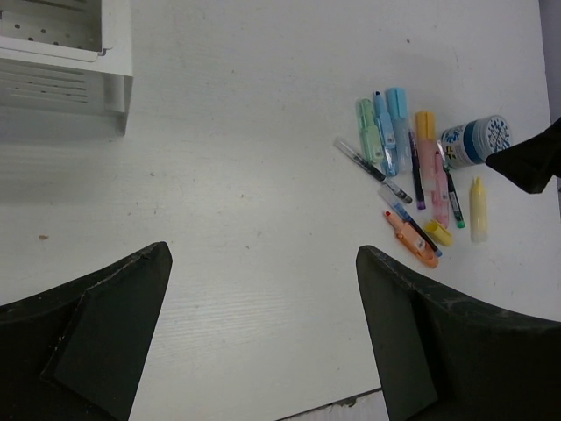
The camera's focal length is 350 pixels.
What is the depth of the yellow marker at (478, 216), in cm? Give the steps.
True span: about 10.3 cm
Edge pixels: (478, 177), (478, 242)
Apparent span = 242 - 177 = 65 px
Distance = focal length * true span / apparent span = 350 * 10.3 / 65 = 55.5 cm
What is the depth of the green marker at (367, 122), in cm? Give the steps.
True span: about 8.4 cm
Edge pixels: (363, 99), (375, 162)
Apparent span = sqrt((375 - 363)^2 + (162 - 99)^2) = 64 px
Distance = focal length * true span / apparent span = 350 * 8.4 / 64 = 45.9 cm
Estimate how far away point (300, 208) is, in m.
0.404
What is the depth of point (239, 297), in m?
0.363
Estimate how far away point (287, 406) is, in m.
0.378
